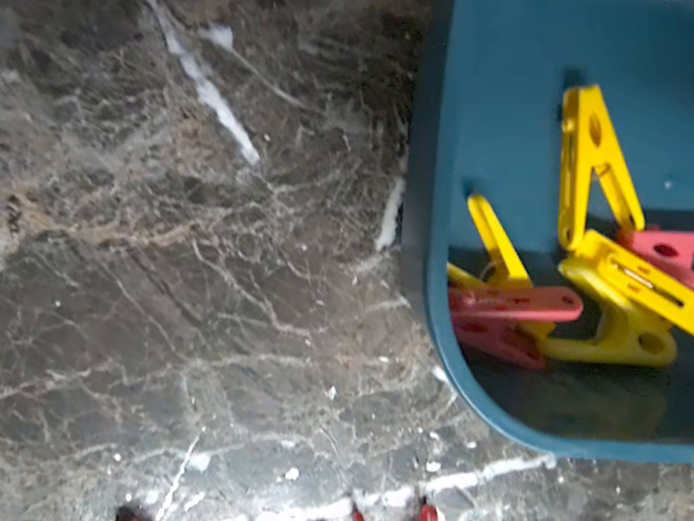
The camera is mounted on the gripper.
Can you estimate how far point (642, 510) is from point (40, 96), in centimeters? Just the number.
27.7

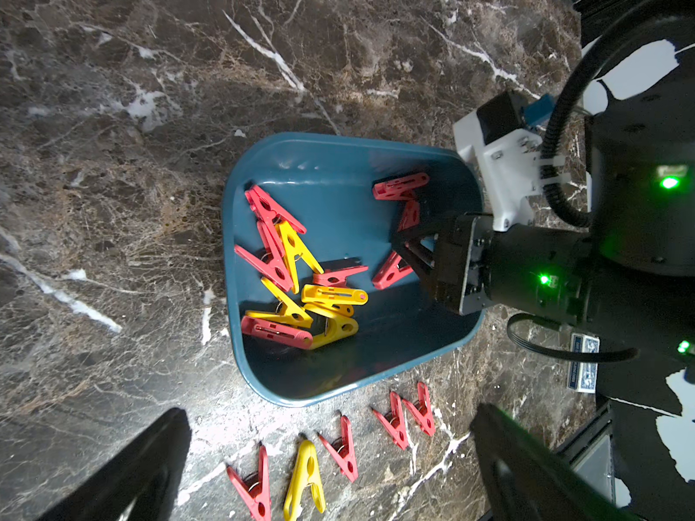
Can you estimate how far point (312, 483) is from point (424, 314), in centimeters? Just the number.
18.1

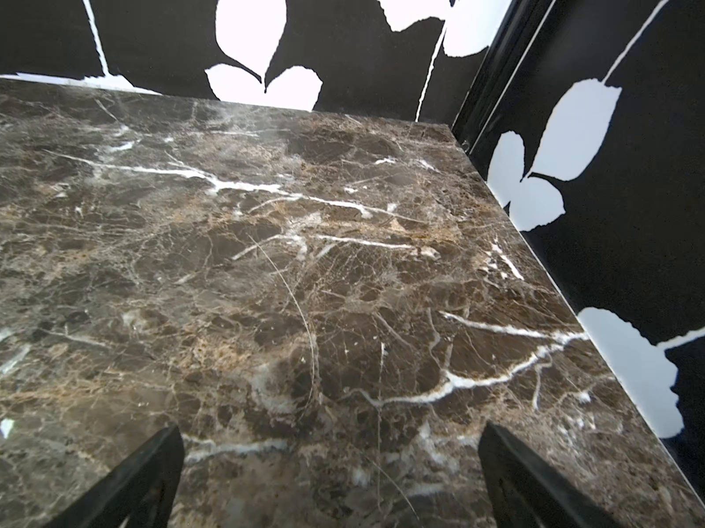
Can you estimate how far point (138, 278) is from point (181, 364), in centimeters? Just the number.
6.7

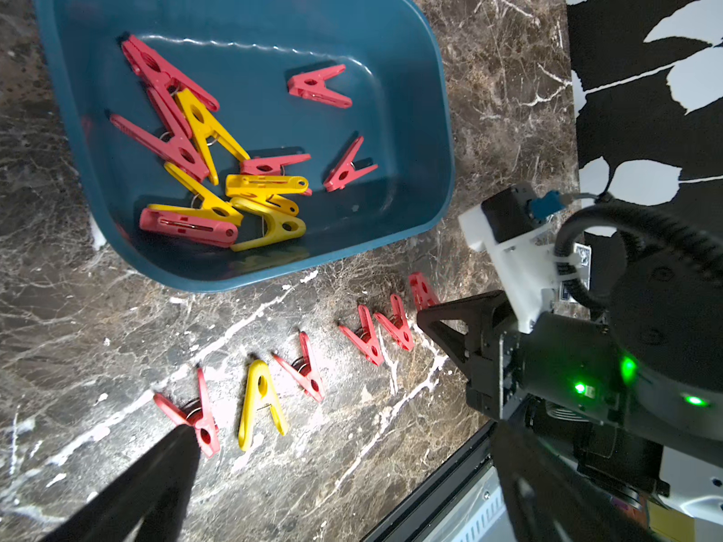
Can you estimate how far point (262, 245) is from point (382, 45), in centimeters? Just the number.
18.7

